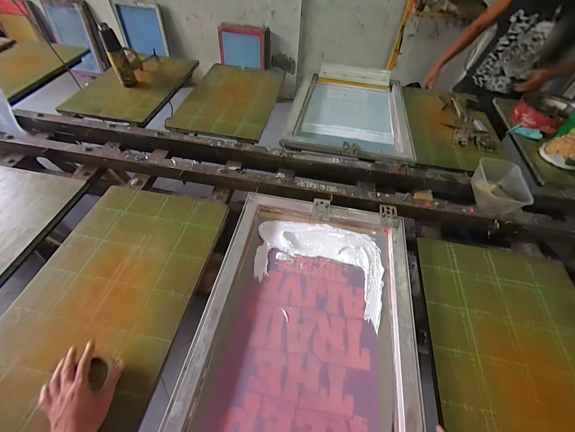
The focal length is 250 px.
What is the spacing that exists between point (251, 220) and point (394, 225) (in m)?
0.419

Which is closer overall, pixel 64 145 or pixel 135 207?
pixel 135 207

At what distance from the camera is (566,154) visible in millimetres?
891

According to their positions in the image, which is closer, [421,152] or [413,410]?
[413,410]

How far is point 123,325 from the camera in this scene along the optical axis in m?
0.562

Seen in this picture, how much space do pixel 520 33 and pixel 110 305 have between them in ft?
6.265

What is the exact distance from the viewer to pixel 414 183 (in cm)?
85.0

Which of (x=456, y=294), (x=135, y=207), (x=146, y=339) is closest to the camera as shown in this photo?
(x=146, y=339)

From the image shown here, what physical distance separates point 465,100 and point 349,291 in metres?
1.180

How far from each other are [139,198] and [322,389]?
741 mm

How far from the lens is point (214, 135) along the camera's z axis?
3.281 feet

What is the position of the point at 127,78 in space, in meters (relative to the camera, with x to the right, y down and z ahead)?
(-0.749, -0.645, 1.163)

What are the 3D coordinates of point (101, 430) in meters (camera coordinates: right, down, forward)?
(-0.333, 0.384, 0.445)

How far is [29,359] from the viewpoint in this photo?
1.687 ft

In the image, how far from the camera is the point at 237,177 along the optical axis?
31.83 inches

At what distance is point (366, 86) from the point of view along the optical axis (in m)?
1.224

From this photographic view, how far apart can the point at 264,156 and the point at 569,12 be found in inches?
60.39

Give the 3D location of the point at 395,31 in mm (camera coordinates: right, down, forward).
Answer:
(985, -1680, 2261)

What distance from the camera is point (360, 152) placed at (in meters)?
0.847

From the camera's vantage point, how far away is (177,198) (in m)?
0.801

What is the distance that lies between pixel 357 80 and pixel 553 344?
3.964 feet

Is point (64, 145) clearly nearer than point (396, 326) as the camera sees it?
No

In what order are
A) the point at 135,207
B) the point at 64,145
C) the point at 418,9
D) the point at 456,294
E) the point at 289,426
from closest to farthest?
the point at 289,426, the point at 456,294, the point at 135,207, the point at 64,145, the point at 418,9
